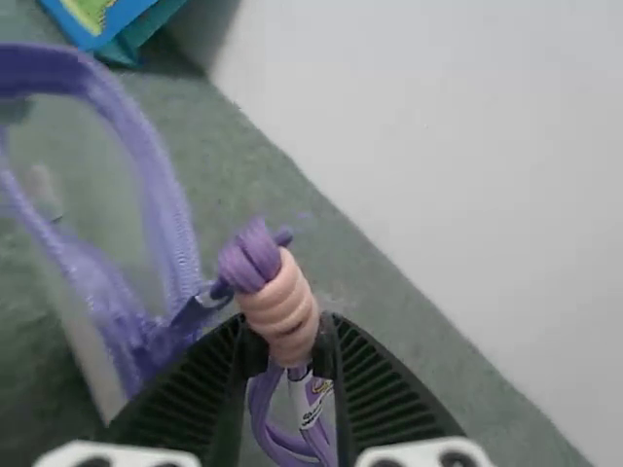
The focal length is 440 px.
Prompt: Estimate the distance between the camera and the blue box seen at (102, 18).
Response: 19.3 inches.

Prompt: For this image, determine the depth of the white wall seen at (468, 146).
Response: 17.8 inches.

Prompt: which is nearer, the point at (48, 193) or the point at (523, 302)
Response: The point at (48, 193).

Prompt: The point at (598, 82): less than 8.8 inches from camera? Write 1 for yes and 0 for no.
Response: 0

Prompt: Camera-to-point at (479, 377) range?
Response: 18.1 inches.

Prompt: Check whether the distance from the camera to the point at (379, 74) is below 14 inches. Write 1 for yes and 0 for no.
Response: 0

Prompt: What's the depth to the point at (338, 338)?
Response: 4.5 inches.

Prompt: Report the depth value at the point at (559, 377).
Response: 18.4 inches.

